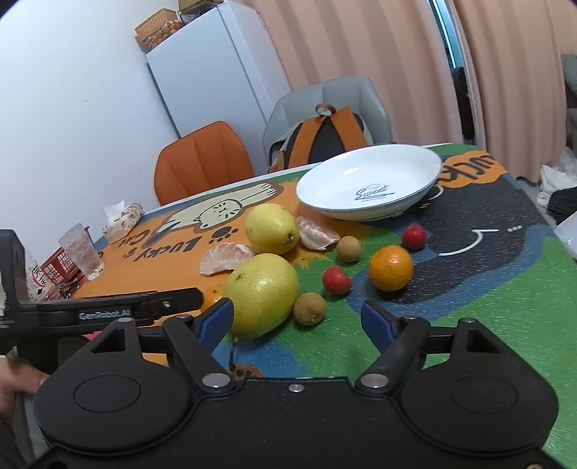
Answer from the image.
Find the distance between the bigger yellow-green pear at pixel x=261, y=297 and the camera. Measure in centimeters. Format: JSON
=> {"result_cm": 20.5}
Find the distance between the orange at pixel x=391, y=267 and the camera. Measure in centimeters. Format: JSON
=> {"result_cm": 20.3}
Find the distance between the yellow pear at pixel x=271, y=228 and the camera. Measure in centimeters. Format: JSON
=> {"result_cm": 28.8}
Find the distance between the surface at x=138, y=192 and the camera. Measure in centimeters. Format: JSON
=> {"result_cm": 104.0}
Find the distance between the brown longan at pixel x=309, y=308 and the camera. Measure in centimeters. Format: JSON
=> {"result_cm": 21.3}
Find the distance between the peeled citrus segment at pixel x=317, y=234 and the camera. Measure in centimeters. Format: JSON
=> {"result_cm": 29.7}
